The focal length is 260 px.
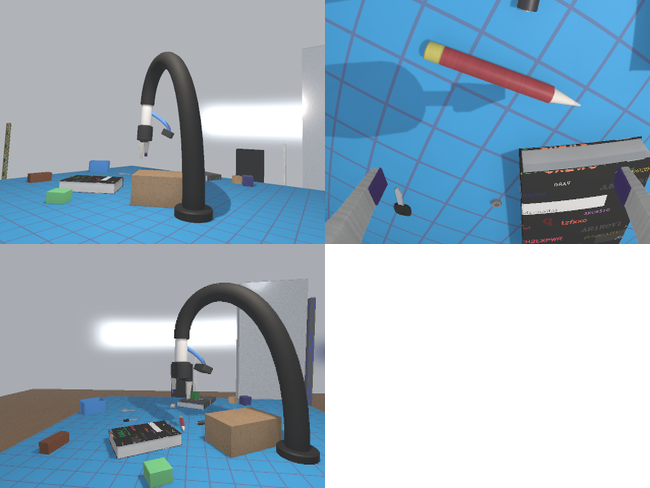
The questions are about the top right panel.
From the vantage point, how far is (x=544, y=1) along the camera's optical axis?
0.162 meters

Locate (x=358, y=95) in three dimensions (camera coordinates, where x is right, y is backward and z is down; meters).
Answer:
(-0.117, -0.214, -0.020)

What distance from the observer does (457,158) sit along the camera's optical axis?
244mm

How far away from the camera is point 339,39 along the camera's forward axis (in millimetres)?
185

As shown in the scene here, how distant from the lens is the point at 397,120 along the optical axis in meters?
0.225

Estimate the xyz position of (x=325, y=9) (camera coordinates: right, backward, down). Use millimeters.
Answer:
(-137, -171, -87)

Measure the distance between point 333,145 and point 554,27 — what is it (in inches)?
9.86

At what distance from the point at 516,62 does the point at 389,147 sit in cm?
14.8

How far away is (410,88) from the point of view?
20.6 centimetres

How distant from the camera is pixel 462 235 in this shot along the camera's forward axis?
0.321m

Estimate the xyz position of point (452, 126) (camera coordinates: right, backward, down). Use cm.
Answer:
(-3.0, -22.4, 0.4)

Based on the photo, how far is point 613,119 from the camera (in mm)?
213

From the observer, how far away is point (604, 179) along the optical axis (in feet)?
0.689

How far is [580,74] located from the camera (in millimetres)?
191
